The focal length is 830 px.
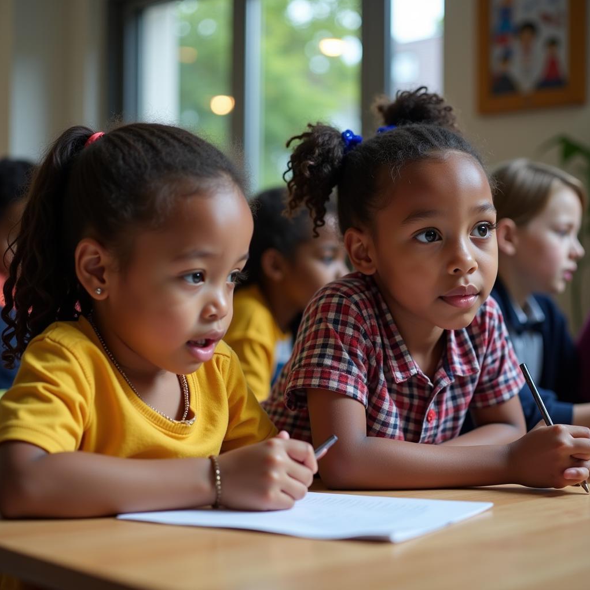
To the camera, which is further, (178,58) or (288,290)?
(178,58)

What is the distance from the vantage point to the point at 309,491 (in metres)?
1.01

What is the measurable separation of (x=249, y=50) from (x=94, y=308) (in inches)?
140

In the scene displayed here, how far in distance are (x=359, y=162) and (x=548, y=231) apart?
95cm

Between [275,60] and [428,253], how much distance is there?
10.9ft

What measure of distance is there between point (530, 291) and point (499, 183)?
366 mm

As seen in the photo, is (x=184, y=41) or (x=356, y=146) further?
(x=184, y=41)

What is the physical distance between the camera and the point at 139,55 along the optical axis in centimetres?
507

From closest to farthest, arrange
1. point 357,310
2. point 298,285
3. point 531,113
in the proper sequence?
point 357,310 < point 298,285 < point 531,113

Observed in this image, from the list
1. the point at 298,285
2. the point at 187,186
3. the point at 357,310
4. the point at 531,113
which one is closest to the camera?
the point at 187,186

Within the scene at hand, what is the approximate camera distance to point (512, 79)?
302cm

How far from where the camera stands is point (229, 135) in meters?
4.38

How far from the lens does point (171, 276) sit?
2.98 feet

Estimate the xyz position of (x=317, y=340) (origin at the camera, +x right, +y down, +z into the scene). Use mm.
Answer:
(30, 63, 1150)

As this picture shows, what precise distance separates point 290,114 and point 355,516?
3620mm

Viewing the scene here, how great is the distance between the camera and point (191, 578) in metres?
0.59

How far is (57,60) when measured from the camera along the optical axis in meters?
5.05

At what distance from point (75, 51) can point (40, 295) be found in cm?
441

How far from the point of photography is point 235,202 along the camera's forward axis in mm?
968

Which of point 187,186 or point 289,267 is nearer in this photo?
point 187,186

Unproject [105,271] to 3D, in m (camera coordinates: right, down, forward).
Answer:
(-0.22, -0.03, 0.94)

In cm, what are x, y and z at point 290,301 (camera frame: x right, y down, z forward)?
(-1, 2, 237)

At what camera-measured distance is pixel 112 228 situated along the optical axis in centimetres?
93
